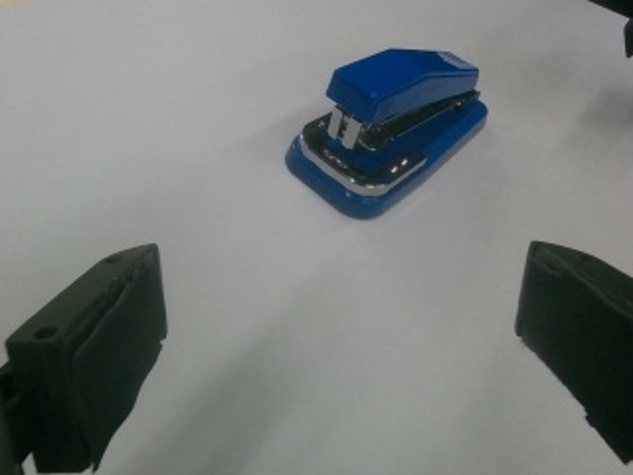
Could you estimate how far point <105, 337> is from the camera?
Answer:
0.070m
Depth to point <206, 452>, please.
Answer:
0.130m
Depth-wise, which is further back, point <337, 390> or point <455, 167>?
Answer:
Point <455, 167>
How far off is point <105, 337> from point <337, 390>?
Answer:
0.098m
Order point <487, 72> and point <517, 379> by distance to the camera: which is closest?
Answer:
Point <517, 379>
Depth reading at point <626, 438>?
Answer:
0.070m
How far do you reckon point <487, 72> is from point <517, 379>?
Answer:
0.240m
